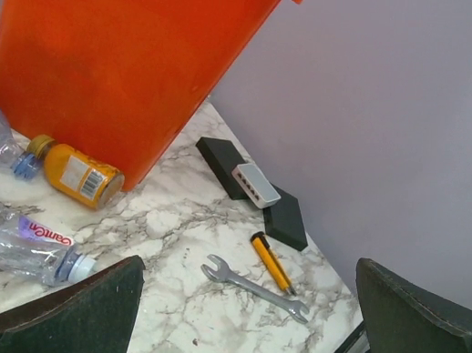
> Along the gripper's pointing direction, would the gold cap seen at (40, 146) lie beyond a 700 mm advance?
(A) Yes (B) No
(B) No
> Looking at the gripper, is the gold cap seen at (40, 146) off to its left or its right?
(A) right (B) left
(B) left
